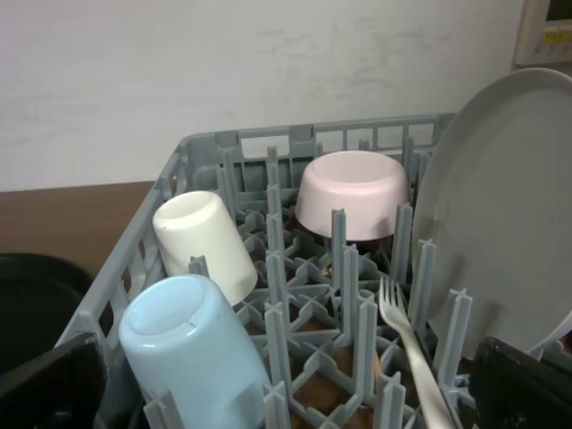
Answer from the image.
1. how far away is pixel [277, 354] from the camera in this shot
Answer in cm. Number only.
23.8
2. Which is closer to the camera if you compare pixel [88, 406] and pixel [467, 184]?
pixel [88, 406]
3. Figure out whether pixel [117, 201] or pixel [461, 261] is nearer the camera.
pixel [461, 261]
4. Who's farther from the camera here, pixel [440, 403] or pixel [350, 24]?
pixel [350, 24]
5. Please determine how far apart pixel [440, 403] and pixel [350, 24] are. Answer in cm. Number only.
47.4
6. dist pixel [88, 406] to pixel [117, 201]? Answer in cm. Number only.
53.1
7. Tell me how far it is between pixel [467, 184] and pixel [277, 354]. Answer in cm. Number only.
19.2
